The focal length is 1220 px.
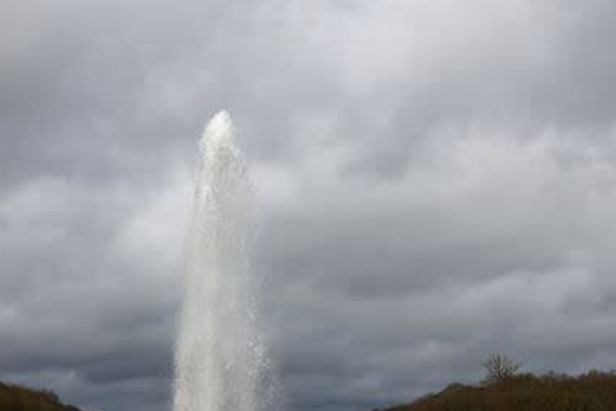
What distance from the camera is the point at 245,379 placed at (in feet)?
122

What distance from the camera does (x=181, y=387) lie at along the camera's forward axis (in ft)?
121

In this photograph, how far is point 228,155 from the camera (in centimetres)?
4076

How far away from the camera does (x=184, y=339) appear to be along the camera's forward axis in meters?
37.9
